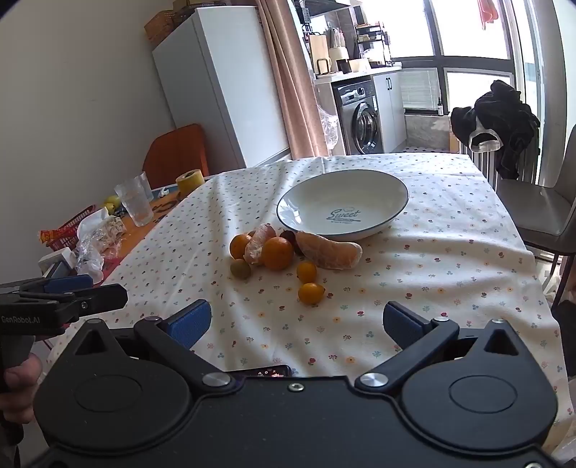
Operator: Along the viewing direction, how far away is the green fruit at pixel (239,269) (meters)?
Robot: It's 0.349 m away.
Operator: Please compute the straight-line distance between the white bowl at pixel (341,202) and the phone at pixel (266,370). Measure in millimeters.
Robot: 310 mm or so.
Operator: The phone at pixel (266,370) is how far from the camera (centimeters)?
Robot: Maybe 22.7 cm.
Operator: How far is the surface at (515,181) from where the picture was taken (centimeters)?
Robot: 92.4 cm from the camera.
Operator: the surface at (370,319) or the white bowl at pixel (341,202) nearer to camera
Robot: The surface at (370,319), I think.
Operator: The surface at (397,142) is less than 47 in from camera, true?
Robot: No
